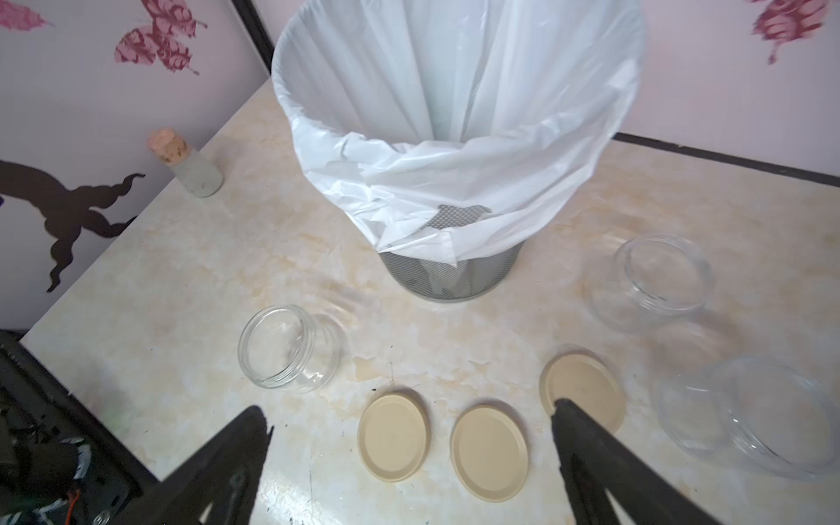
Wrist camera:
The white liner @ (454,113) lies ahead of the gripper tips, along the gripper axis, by 0.35 metres.
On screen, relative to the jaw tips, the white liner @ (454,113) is higher.
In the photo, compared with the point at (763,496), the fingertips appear higher.
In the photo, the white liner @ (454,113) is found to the right of the gripper.
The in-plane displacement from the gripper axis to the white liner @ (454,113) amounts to 0.05 metres to the right and 0.07 metres up.
